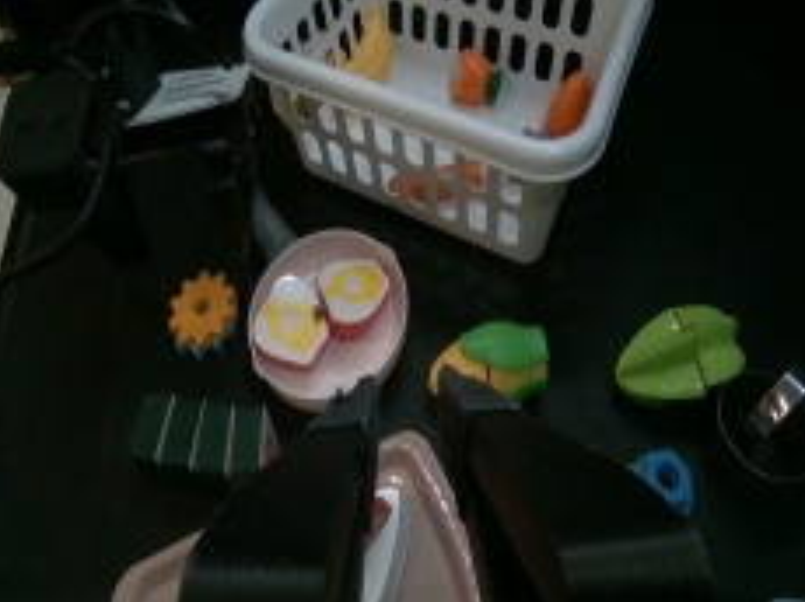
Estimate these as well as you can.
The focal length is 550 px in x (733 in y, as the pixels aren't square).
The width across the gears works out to 5.5 cm.
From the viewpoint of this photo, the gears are 44.1 cm away.
